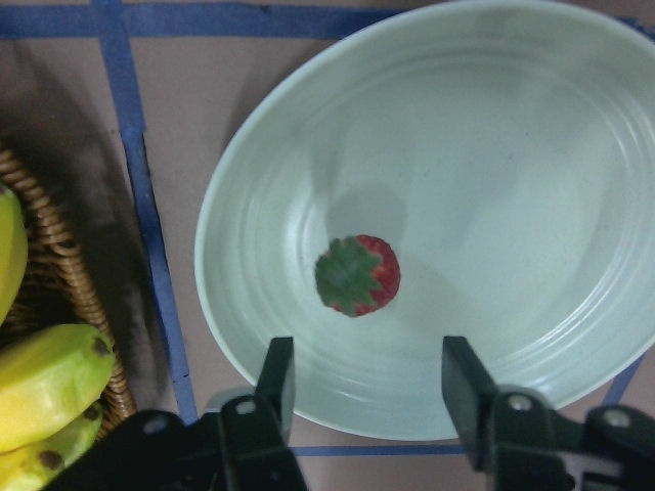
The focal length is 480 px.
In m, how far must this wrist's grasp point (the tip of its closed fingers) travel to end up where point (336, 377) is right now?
0.075

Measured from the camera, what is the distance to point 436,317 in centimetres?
21.9

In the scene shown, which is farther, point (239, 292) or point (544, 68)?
point (239, 292)

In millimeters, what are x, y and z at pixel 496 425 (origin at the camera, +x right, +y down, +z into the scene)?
(34, 38, 100)

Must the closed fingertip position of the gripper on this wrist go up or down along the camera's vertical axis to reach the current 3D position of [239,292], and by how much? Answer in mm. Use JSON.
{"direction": "up", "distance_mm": 19}

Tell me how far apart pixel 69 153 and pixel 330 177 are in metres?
0.097

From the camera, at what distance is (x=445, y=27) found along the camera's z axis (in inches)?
5.43

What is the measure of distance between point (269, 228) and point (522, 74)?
4.07 inches

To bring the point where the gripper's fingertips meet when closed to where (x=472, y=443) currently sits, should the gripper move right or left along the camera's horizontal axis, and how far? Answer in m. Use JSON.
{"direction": "right", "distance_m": 0.023}

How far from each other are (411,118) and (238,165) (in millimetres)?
61

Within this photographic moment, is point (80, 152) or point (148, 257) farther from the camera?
point (148, 257)

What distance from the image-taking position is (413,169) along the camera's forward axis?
0.177 metres

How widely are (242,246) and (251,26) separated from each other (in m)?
0.077

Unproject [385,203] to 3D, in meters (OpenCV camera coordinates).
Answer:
(0.019, -0.016, 0.185)

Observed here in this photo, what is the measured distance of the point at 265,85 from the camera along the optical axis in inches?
6.51

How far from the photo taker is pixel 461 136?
171 millimetres

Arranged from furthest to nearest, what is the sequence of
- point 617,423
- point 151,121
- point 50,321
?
1. point 50,321
2. point 151,121
3. point 617,423

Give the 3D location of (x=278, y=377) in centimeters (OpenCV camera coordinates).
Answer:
(-1.5, 3.5, 12.5)

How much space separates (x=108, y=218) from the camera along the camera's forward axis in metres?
0.192

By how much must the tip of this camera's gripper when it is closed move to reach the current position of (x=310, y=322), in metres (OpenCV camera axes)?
(-0.023, -0.003, 0.055)

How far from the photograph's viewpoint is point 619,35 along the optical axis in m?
0.138

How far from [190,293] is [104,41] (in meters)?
0.107

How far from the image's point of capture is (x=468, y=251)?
20.0cm

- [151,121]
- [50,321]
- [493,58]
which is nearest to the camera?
[493,58]

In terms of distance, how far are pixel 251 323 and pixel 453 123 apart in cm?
11.3

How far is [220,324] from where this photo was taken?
0.628 ft
